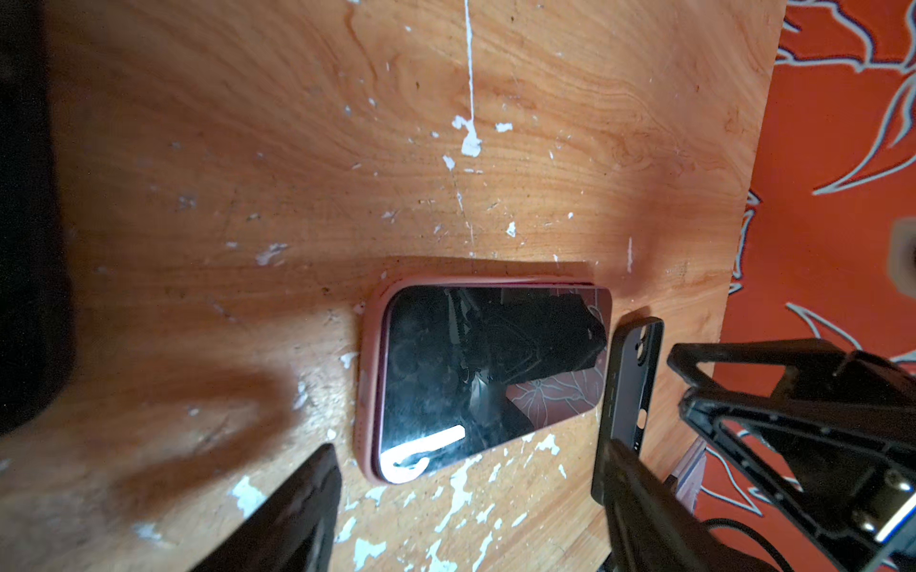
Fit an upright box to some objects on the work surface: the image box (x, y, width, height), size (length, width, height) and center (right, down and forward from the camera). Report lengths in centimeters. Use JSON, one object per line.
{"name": "pink smartphone", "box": [355, 276, 256, 208], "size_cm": [15.4, 7.4, 1.7], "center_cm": [2.8, 3.2, 16.1]}

